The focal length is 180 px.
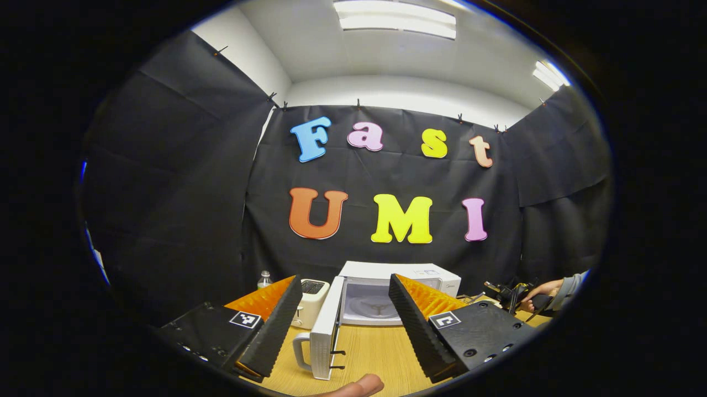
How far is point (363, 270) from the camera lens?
0.562 m

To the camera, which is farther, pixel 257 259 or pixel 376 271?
pixel 257 259

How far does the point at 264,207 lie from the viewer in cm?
83.4

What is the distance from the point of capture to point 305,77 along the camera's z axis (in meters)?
1.440

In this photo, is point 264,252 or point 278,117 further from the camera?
point 278,117

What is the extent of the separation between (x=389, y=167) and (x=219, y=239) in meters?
0.976

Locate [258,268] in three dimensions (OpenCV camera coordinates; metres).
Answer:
(-0.492, 0.407, 0.785)

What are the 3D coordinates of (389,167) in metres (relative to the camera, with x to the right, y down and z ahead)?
(0.212, -0.215, 0.945)

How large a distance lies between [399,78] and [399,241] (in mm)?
1678

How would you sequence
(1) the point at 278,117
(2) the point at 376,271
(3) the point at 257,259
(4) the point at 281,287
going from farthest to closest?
(1) the point at 278,117 → (3) the point at 257,259 → (2) the point at 376,271 → (4) the point at 281,287

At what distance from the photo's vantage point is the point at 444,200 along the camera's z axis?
0.879 m

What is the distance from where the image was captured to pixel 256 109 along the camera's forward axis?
797mm

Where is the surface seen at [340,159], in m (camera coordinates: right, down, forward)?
(-0.060, -0.267, 0.951)

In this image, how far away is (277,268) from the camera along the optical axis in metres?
0.793

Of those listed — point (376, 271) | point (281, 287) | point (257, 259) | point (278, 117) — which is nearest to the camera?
point (281, 287)

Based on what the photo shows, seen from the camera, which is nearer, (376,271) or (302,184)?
(376,271)

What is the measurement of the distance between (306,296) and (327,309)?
21.7cm

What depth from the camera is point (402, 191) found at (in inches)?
35.91

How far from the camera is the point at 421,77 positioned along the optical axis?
1.353 meters

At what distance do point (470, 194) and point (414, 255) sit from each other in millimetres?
524

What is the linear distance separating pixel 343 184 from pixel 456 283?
0.729m

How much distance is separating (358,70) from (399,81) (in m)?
0.475

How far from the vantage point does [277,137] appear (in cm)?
94.7
